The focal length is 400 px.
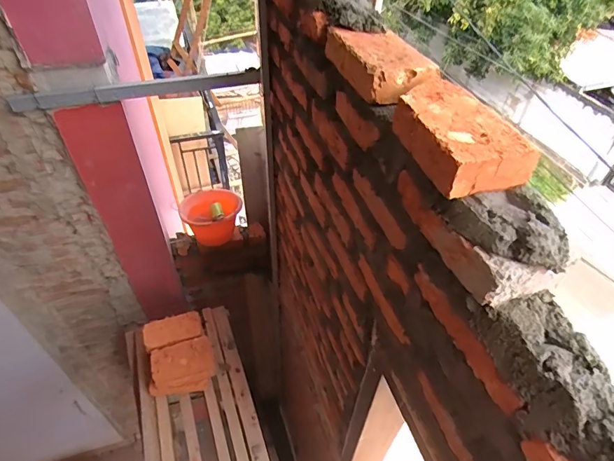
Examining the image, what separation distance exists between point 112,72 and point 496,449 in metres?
1.383

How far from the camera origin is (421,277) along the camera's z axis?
1.723 ft

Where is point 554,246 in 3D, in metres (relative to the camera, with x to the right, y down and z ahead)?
(0.235, 0.016, 0.382)

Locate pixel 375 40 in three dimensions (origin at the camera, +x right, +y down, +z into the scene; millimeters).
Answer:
(105, -291, 618)

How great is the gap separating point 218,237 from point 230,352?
20.13 inches

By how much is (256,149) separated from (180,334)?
0.841 meters

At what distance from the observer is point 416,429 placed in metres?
0.619

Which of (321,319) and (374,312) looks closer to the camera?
(374,312)

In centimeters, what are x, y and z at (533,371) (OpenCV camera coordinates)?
(21.3, 13.3, 37.9)

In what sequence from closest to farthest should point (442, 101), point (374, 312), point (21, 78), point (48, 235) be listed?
point (442, 101), point (374, 312), point (21, 78), point (48, 235)

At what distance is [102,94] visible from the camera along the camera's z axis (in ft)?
3.888

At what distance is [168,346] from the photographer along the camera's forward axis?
152.6cm

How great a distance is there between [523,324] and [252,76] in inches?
43.03

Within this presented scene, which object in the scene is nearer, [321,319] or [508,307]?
[508,307]

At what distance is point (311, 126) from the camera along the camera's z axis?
852mm

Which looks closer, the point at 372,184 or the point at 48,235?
the point at 372,184

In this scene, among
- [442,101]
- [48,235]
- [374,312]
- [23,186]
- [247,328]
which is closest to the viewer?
[442,101]

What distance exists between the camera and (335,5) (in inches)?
26.13

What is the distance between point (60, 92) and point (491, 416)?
52.37 inches

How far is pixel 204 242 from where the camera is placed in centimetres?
188.7

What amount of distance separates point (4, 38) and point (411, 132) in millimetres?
1095

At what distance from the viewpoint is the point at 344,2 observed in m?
0.649

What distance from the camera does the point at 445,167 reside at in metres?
0.419
